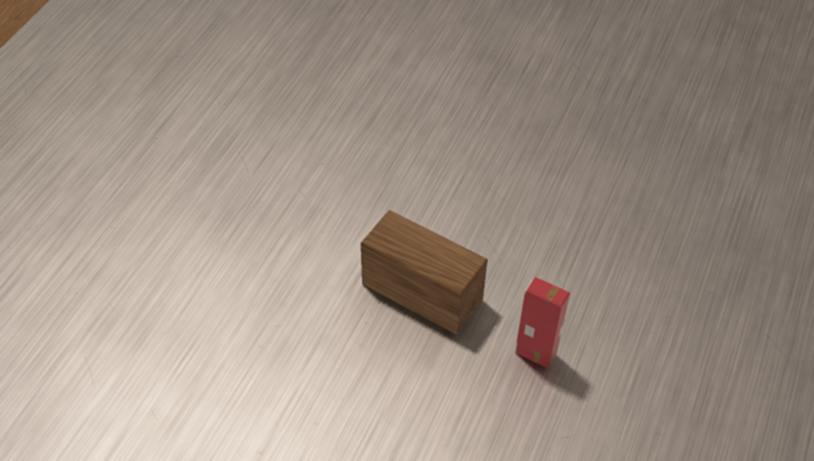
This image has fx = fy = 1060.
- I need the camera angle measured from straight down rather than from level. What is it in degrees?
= 39
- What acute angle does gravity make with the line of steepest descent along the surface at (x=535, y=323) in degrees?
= 0
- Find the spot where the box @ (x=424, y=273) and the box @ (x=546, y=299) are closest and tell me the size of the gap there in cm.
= 3.5
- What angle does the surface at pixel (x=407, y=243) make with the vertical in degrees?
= 90
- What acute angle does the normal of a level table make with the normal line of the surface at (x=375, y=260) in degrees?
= 90
